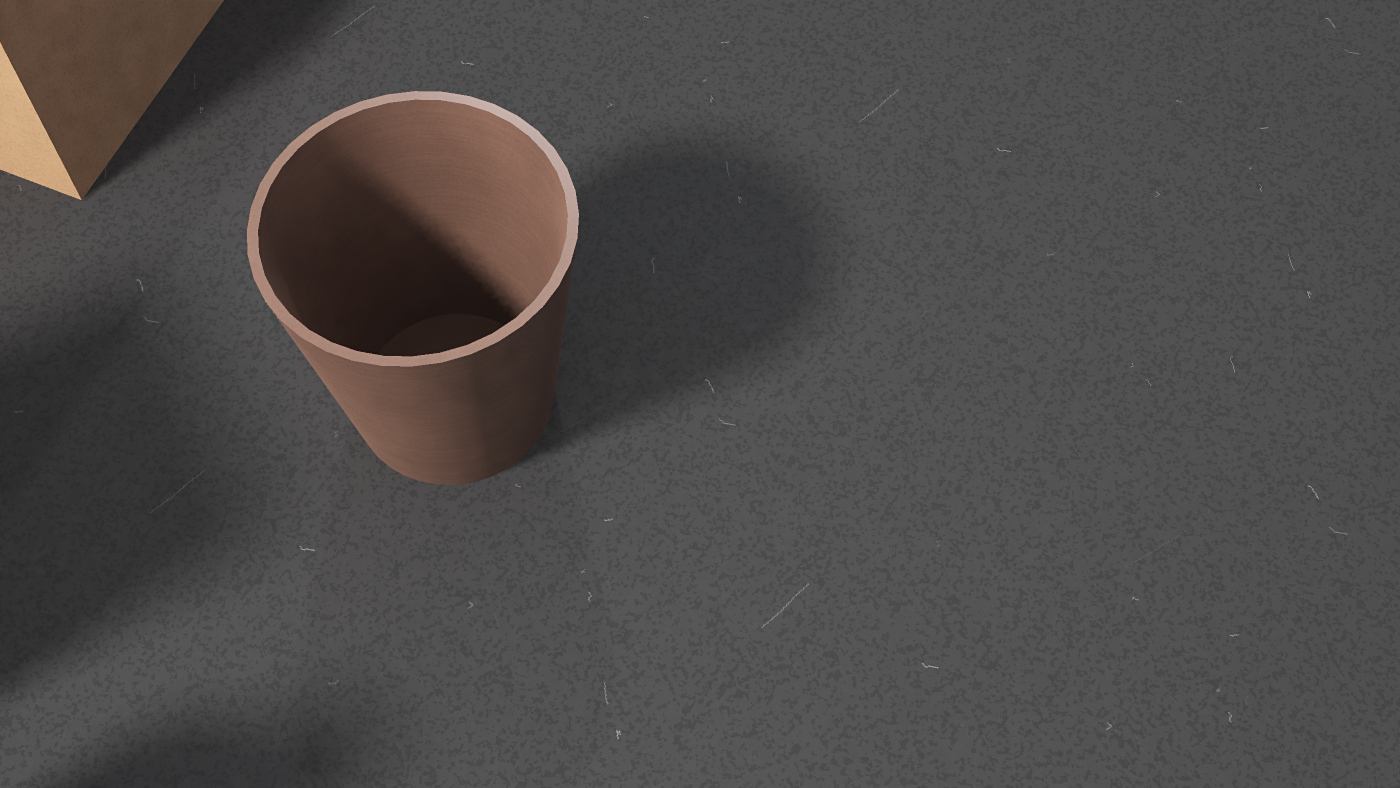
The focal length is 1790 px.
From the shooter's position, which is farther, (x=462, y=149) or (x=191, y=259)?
(x=191, y=259)

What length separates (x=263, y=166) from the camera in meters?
0.614

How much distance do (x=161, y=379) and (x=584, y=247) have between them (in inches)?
5.64

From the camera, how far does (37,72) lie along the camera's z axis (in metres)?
0.558

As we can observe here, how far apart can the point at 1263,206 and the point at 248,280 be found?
1.122 feet

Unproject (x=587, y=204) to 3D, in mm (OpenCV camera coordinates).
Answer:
(-38, -64, 607)

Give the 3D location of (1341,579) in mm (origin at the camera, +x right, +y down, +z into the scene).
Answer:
(195, 56, 543)

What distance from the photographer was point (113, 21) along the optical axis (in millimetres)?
587

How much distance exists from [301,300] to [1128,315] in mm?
265

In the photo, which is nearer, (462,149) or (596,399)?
(462,149)

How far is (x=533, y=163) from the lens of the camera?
50.6cm

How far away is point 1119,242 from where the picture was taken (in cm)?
60.1

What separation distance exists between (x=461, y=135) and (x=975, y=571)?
20.1 centimetres

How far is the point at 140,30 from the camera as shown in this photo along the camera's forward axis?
0.604 metres

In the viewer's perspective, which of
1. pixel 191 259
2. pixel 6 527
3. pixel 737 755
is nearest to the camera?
pixel 737 755

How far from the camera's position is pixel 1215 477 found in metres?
0.559

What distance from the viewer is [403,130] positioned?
0.514 metres
